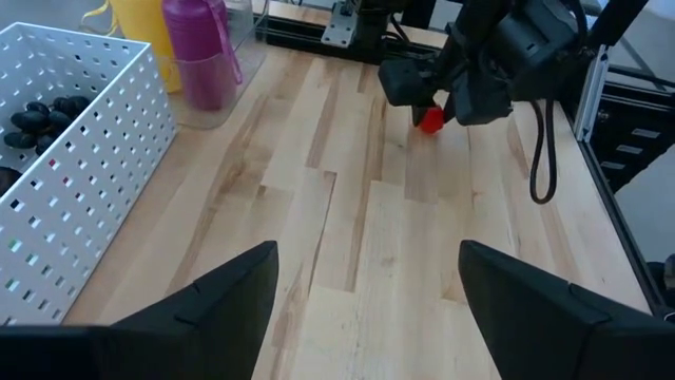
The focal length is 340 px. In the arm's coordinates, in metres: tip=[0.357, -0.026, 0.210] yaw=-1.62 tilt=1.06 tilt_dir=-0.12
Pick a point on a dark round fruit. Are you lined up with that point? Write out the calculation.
Dark round fruit: at (19, 140)
Going straight down, the gripper lands: below the image
Error right in the image ~ -0.322 m
Error up in the image ~ 0.210 m
Image right, in the arm's axes = (cos(yaw), sin(yaw)) = (cos(-1.62), sin(-1.62)) = (-0.049, -0.999)
Image up, in the arm's axes = (-sin(yaw), cos(yaw)) = (0.999, -0.049)
Move = error right * image right + error up * image up = -0.322 * (-0.049, -0.999) + 0.210 * (0.999, -0.049) = (0.226, 0.311) m
Goal = tip + move = (0.357, -0.026) + (0.226, 0.311) = (0.583, 0.285) m
Length of the move = sqrt(0.226**2 + 0.311**2) = 0.384 m
Lined up (within 0.02 m)? 0.384 >= 0.02, so no
